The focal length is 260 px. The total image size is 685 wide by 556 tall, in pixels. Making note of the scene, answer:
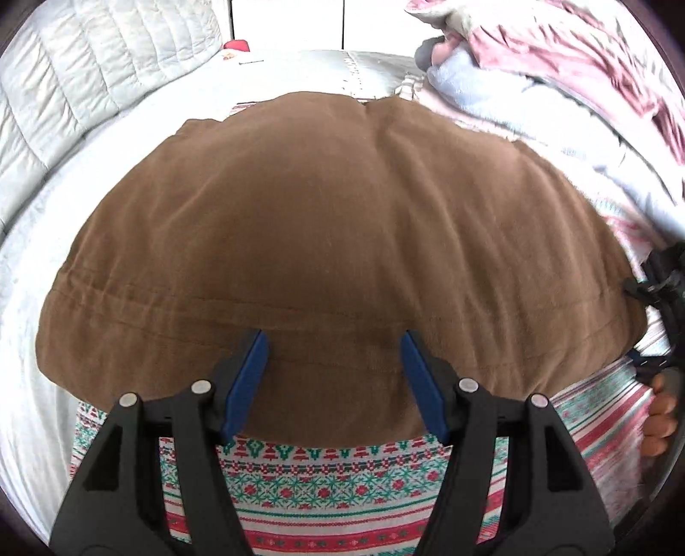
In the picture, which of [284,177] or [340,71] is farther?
[340,71]

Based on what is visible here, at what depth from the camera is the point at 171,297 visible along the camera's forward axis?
140mm

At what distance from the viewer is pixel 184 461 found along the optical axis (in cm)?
4.3

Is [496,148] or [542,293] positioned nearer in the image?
[542,293]

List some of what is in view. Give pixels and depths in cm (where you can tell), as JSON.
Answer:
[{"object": "large brown garment", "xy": [334, 239], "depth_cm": 15.8}, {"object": "quilted grey headboard", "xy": [94, 72]}]

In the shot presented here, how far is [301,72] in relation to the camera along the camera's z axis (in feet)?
1.946

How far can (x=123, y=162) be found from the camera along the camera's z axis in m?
0.311

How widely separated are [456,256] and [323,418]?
0.420ft

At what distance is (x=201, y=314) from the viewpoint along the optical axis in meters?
0.136

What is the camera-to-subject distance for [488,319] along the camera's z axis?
0.459 ft

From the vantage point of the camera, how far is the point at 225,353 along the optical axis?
0.124 meters

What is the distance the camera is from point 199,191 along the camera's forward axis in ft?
0.609

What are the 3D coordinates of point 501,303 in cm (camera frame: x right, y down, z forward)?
(11.0, 2.2, 14.6)

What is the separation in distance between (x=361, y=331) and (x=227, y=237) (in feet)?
0.335

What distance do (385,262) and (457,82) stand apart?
1.306ft

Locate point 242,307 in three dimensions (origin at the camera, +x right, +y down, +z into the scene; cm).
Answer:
(-5.0, 2.1, 13.9)

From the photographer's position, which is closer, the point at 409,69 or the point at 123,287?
the point at 123,287

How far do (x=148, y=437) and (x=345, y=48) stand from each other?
2.151 metres
